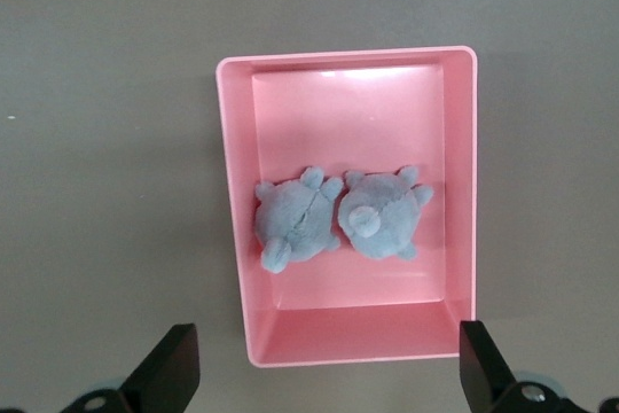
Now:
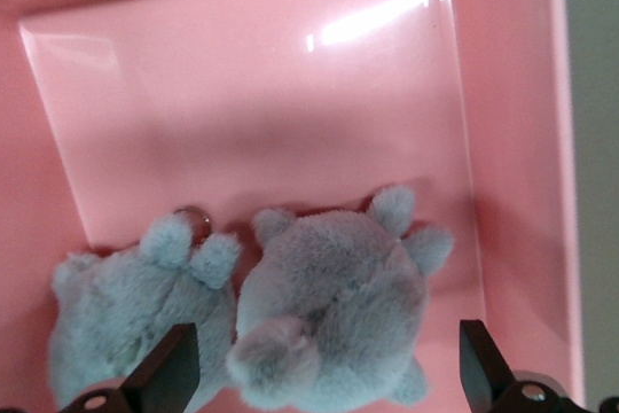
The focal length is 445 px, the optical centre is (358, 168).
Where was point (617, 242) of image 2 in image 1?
[508, 203]
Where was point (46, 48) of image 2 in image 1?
[261, 87]
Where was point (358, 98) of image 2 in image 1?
[398, 125]
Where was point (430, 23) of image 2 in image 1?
[433, 97]
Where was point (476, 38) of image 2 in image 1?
[451, 107]
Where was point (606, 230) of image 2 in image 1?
[503, 196]
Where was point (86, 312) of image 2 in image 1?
[281, 201]
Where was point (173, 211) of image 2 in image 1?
[305, 168]
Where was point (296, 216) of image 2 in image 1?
[365, 174]
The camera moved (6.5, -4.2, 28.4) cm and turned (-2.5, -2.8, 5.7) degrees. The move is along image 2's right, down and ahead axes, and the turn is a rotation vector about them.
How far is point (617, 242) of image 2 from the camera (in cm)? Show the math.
In image 1: (508, 203)
Lens distortion: small
Corrected for the turn = (508, 203) rotated by (2.5, 2.8, -5.7) degrees = (534, 168)
Shift in x = 534 − 617 = -83 px
Pixels from centre = 534 − 358 = 176 px
Depth = (focal length × move right − pixels from centre × move ahead) / shift = (445 × 6.5 − 176 × 28.4) / (-83) = (2892.5 − 4998.4) / (-83) = -2105.9 / (-83) = 25.4 cm
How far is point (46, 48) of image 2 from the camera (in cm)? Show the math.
In image 1: (261, 87)
Lens distortion: small
Corrected for the turn = (261, 87) rotated by (2.5, 2.8, -5.7) degrees = (274, 77)
Shift in x = 274 − 46 = 228 px
Pixels from centre = 274 − 358 = -84 px
Depth = (focal length × move right − pixels from centre × move ahead) / shift = (445 × 6.5 − (-84) × 28.4) / 228 = (2892.5 − (-2385.6)) / 228 = 5278.1 / 228 = 23.1 cm
